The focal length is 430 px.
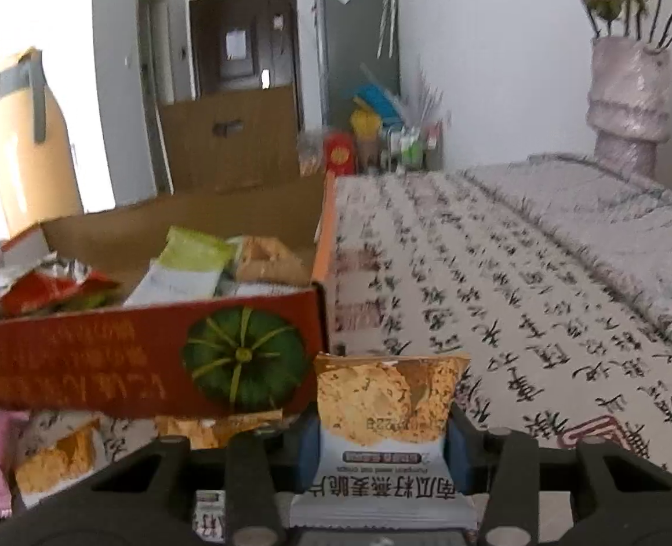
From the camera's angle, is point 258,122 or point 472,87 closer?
point 258,122

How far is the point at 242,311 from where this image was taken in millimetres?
177

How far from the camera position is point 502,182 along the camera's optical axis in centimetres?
54.8

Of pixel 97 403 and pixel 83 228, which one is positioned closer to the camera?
pixel 97 403

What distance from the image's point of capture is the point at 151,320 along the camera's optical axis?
0.178 m

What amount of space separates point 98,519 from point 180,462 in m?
0.025

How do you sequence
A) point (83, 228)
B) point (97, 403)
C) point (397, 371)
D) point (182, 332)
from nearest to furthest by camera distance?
point (397, 371) → point (182, 332) → point (97, 403) → point (83, 228)

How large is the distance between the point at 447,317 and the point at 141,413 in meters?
0.197

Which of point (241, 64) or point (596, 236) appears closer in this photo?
point (596, 236)

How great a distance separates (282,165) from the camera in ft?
4.006

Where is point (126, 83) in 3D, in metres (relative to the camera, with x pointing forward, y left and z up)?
(2.792, 1.622, 1.462)

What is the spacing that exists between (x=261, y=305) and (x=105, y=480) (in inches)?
4.44

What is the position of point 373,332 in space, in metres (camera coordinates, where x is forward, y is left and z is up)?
(0.268, -0.023, -0.038)

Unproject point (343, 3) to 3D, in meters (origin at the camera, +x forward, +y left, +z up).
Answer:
(2.605, 0.000, 1.899)

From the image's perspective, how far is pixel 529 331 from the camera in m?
0.250

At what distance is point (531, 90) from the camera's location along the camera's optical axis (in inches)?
40.23

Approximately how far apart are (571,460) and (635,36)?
63.2cm

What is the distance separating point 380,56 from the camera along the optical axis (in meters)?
2.788

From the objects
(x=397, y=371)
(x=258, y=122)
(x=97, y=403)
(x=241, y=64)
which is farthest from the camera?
(x=241, y=64)

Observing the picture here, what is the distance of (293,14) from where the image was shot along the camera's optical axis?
4.134 metres

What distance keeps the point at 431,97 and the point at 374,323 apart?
6.927ft

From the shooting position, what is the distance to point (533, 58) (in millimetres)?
979

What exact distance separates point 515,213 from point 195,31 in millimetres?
4881
